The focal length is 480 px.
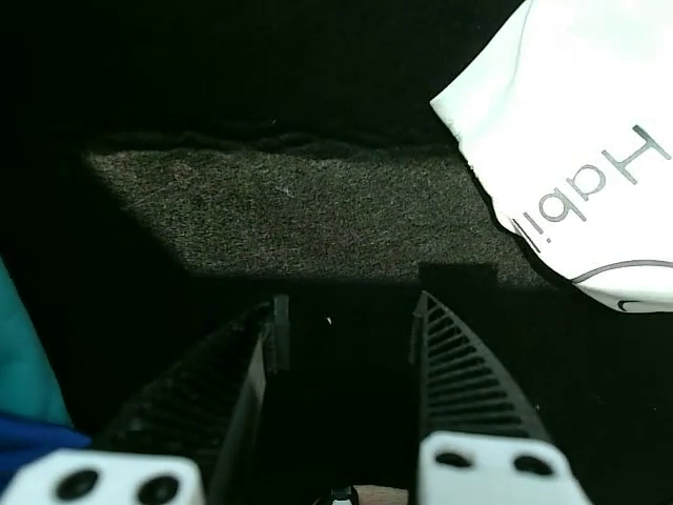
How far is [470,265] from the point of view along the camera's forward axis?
0.676 ft

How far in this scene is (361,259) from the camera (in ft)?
0.676

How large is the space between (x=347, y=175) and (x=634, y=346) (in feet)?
0.504

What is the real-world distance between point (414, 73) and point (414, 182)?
42mm

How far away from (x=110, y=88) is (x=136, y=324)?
10.1 centimetres

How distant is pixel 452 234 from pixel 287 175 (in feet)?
0.241

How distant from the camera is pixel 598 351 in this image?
22.0 centimetres

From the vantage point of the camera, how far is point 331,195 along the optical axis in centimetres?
19.7

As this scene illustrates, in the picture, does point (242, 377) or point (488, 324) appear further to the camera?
point (488, 324)

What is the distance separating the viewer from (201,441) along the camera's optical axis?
0.083 m

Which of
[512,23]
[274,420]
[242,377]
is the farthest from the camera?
[274,420]

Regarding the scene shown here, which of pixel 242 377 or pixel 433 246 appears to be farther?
pixel 433 246

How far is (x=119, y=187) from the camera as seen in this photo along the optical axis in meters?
0.198

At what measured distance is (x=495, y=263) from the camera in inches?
8.10

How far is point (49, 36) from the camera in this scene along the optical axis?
0.181 m

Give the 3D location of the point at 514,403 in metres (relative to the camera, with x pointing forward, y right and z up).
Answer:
(0.091, 0.036, -0.030)

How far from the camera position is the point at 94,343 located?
0.221m

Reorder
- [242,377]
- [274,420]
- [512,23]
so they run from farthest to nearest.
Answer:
[274,420]
[512,23]
[242,377]

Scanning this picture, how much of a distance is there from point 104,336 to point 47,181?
7.2 centimetres

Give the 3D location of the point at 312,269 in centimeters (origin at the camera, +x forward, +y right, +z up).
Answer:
(20.8, -0.5, -1.0)

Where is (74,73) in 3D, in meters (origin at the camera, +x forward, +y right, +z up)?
(0.184, -0.096, 0.066)

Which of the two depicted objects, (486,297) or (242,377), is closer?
(242,377)

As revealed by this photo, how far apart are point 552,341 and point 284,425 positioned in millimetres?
132
